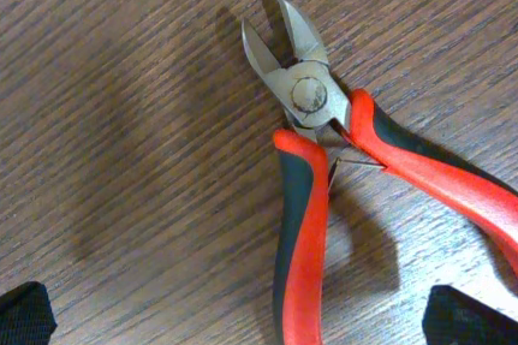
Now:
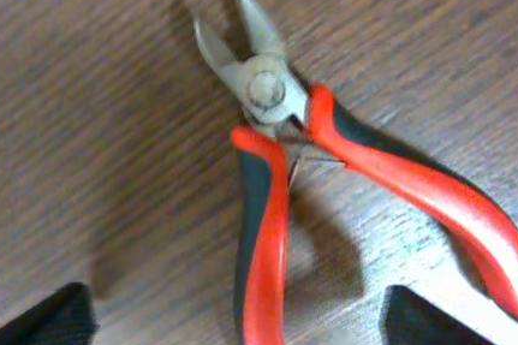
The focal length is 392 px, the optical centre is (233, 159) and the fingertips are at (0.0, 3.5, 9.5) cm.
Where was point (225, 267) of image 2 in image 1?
[264, 264]
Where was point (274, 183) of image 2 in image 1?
[315, 184]
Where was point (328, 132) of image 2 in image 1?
[368, 136]
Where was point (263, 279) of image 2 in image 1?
[303, 277]
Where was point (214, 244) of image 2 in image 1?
[254, 242]
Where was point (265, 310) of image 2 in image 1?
[303, 308]
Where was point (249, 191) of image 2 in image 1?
[290, 191]
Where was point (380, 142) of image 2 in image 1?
[418, 146]
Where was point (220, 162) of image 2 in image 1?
[262, 163]
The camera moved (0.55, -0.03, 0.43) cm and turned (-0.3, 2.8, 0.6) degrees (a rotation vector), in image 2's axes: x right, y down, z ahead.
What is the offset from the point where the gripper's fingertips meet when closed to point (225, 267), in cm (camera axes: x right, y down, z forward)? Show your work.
Same point in image 1: (264, 264)
Lens distortion: small
Without the rotation = (264, 264) rotated by (0.3, -2.8, -0.6) degrees = (246, 261)
Shift in x = 246 - 225 = 21 px
Pixels from centre = 246 - 233 = 13 px
Depth = (focal length * move right - pixels from centre * move ahead) / shift = (392 * 0.55 - 13 * 0.43) / 21 = (215.6 - 5.59) / 21 = 210.01 / 21 = 10.0 cm
Right of the camera = (x - centre x) * depth / focal length = (225 - 233) * 10.0 / 392 = -0.2 cm
Down from the camera = (y - centre y) * depth / focal length = (267 - 159) * 10.0 / 392 = 2.8 cm
Offset = (right, down, depth) - fingertips = (-0.2, 2.8, 10.0) - (0.0, 3.5, 9.5) = (-0.2, -0.7, 0.5) cm
Between the fingers? maybe
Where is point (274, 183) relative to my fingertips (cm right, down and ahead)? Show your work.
Same point in image 1: (315, 184)
Lens distortion: small
Without the rotation = (315, 184) rotated by (0.3, -2.8, -0.6) degrees = (295, 181)
Shift in x = 295 - 274 = 21 px
Pixels from centre = 295 - 233 = 62 px
Depth = (focal length * move right - pixels from centre * move ahead) / shift = (392 * 0.55 - 62 * 0.43) / 21 = (215.6 - 26.66) / 21 = 188.94 / 21 = 9.0 cm
Right of the camera = (x - centre x) * depth / focal length = (274 - 233) * 9.0 / 392 = 0.9 cm
Down from the camera = (y - centre y) * depth / focal length = (183 - 159) * 9.0 / 392 = 0.6 cm
Offset = (right, down, depth) - fingertips = (0.9, 0.6, 9.0) - (0.0, 3.5, 9.5) = (0.9, -2.9, -0.5) cm
Between the fingers? no
